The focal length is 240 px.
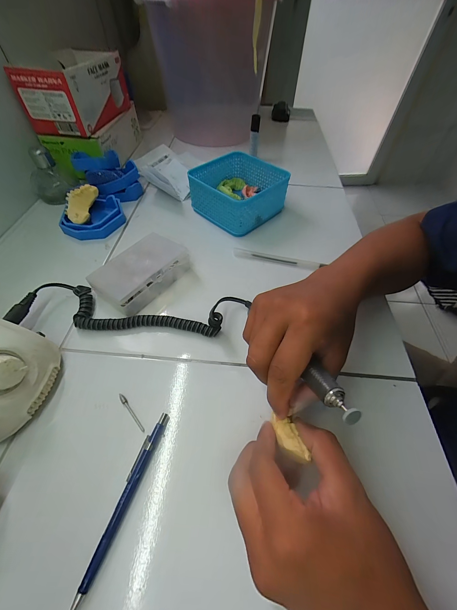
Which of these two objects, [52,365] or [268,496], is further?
[52,365]

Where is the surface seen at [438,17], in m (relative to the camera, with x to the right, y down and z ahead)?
(1.155, -1.578, 1.345)

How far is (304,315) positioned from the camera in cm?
17.9

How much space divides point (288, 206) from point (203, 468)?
43.0cm

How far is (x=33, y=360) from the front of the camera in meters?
0.231

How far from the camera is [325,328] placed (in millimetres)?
180

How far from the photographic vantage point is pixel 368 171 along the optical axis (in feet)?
6.428

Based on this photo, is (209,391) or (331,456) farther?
(209,391)

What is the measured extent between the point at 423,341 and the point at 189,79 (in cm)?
98.2

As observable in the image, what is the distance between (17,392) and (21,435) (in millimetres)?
45

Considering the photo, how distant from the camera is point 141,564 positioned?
0.180 meters

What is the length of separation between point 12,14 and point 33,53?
0.046 metres

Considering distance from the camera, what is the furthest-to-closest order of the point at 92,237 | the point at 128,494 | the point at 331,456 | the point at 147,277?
1. the point at 92,237
2. the point at 147,277
3. the point at 128,494
4. the point at 331,456

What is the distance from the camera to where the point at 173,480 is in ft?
0.691

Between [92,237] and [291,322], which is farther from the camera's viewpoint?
[92,237]

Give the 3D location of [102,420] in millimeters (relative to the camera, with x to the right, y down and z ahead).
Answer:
(-144, 131, 280)

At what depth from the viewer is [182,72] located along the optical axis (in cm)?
59.9

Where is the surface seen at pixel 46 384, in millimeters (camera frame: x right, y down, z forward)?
(-179, 78, 240)

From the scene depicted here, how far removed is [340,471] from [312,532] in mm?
44

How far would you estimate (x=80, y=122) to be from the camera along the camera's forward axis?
1.350 ft

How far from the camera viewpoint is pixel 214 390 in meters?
0.257

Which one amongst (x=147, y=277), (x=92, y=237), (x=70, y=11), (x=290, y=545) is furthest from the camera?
(x=70, y=11)

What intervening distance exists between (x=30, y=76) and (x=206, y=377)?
51.3 cm
